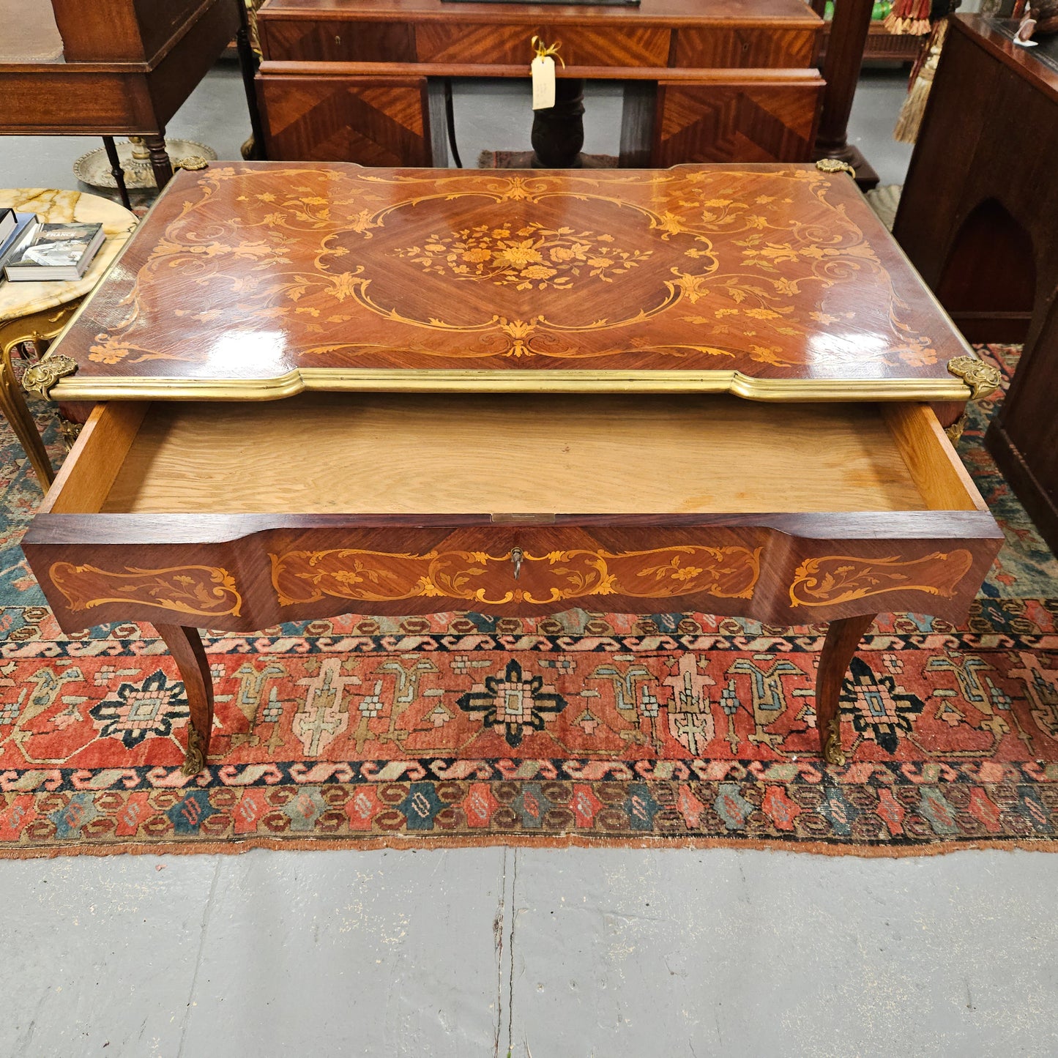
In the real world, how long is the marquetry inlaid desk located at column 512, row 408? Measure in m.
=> About 1.33 m.
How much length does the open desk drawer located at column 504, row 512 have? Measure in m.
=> I'd put the open desk drawer located at column 504, row 512 at 1.25 m.
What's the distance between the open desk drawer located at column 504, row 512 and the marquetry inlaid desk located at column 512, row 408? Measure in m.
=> Roughly 0.32 m.
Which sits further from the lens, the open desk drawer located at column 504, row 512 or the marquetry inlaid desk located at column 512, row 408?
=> the marquetry inlaid desk
